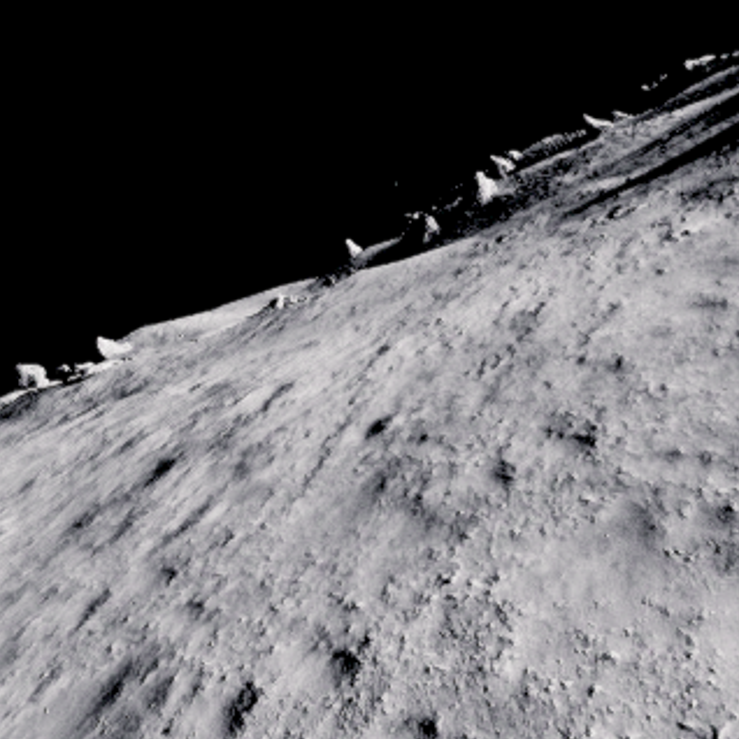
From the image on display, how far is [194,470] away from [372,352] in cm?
587

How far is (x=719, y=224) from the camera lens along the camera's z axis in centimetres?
1603

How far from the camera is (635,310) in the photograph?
42.5 ft

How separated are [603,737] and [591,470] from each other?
3.77 meters

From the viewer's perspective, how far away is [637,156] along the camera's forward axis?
3959 cm

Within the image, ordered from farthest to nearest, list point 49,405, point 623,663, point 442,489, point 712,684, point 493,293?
point 49,405 > point 493,293 > point 442,489 > point 623,663 > point 712,684

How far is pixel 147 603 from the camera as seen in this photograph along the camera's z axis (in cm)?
974

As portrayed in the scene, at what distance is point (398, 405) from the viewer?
527 inches

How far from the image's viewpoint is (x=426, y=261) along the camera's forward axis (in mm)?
34015

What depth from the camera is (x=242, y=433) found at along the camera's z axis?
1592 cm

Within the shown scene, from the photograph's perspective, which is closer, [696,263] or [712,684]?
[712,684]

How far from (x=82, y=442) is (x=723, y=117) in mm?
31472

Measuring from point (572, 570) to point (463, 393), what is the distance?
578 cm

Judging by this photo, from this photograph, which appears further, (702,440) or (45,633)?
(45,633)

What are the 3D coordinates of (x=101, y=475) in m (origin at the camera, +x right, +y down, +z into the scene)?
(-5.88, 2.34, 16.48)

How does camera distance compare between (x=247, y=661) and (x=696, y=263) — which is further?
(x=696, y=263)

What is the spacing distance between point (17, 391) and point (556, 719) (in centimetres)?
7174

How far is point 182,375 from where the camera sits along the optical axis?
32507 mm

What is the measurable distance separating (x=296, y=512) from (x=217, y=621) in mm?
2332

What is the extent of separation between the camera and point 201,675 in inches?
304

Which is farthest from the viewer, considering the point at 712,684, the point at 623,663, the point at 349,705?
the point at 349,705

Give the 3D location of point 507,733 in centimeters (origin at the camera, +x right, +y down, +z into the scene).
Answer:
(102, 268, 545)

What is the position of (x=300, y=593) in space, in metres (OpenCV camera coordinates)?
(-0.77, 2.56, 8.49)
